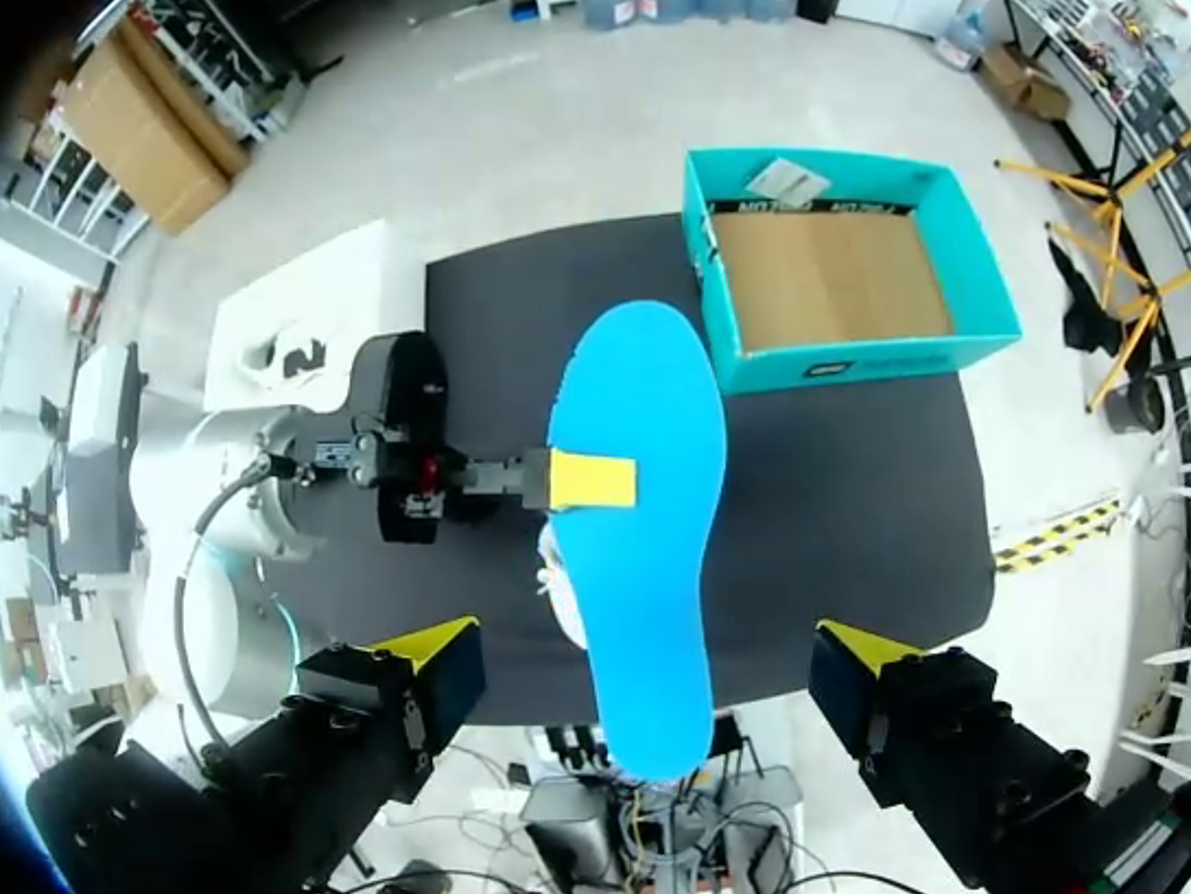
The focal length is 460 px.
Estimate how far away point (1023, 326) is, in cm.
138.2
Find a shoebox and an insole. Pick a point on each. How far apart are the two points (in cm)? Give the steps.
Shoebox: at (844, 265), depth ≈ 60.2 cm
Insole: at (639, 396), depth ≈ 22.9 cm
Difference in the image plane ≈ 39.5 cm
Depth difference = 60.2 − 22.9 = 37.3 cm
Straight-line distance = √(difference in the image plane² + depth difference²) = √(39.5² + 37.3²) = 54.3 cm
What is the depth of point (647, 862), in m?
0.900
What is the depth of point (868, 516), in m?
0.576
